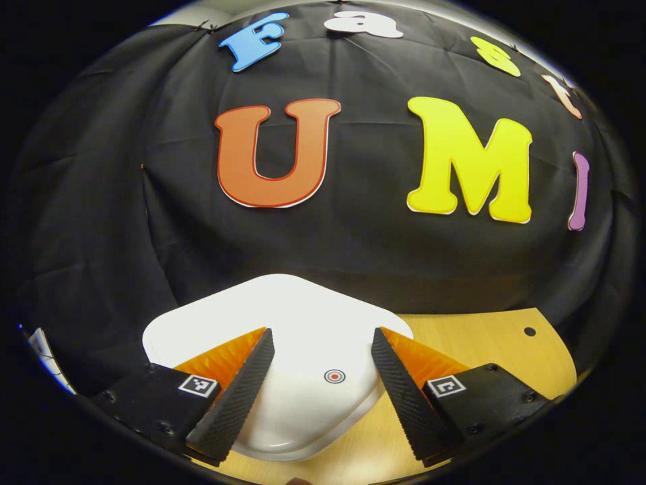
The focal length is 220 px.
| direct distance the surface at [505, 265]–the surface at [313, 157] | 0.550 meters |
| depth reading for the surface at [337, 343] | 0.149 meters |
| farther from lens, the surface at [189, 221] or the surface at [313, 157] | The surface at [189, 221] |
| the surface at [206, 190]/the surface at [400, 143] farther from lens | The surface at [206, 190] |
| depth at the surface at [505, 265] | 0.403 meters |
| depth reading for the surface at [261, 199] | 0.430 meters |
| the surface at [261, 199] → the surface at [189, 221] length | 0.227 meters |
